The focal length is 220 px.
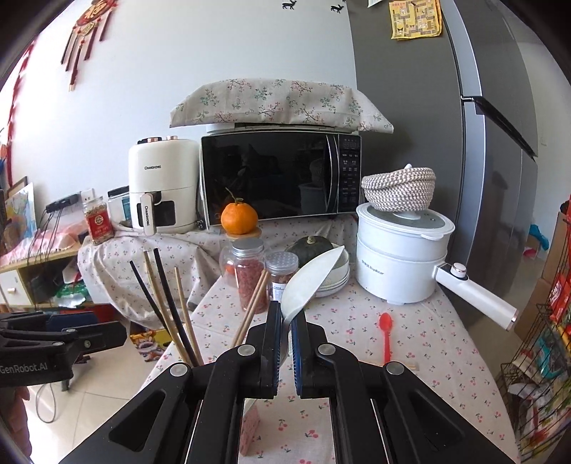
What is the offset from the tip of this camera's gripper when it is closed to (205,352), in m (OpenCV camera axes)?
(-0.142, 0.138, 0.204)

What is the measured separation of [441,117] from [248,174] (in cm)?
56.8

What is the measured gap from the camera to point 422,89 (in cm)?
43.5

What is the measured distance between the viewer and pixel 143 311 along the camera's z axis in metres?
0.577

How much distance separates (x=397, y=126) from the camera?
0.599 meters

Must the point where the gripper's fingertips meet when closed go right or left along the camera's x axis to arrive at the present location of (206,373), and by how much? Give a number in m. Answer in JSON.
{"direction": "left", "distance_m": 0.032}

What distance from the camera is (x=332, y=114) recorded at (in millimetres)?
487

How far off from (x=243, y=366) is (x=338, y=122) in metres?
0.594

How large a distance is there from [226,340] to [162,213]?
0.415 metres

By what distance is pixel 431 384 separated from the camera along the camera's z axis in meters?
0.243

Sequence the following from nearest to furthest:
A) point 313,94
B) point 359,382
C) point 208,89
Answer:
point 359,382
point 208,89
point 313,94

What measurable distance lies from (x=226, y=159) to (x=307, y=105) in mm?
250

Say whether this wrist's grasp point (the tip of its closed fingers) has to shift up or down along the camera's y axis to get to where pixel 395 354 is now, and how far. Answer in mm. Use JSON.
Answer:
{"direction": "down", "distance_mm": 141}

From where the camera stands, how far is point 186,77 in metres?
0.604

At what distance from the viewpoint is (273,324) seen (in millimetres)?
97

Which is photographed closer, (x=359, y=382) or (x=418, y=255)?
(x=359, y=382)

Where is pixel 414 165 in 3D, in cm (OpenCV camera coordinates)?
(40.2, -27.0, 57.4)

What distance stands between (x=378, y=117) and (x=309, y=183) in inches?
10.95

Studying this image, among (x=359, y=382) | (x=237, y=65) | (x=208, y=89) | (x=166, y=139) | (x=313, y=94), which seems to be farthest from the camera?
(x=237, y=65)

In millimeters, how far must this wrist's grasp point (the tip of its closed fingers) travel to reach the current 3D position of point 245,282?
278

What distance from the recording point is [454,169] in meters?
0.429

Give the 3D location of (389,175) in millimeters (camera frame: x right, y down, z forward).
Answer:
(200, -148, 380)

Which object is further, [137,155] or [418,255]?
[137,155]

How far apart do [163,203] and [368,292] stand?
1.945 ft

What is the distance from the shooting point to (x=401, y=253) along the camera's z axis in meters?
0.377

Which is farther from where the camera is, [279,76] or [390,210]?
[279,76]

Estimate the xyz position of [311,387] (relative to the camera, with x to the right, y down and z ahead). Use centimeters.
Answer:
(0.8, 4.7, 6.4)
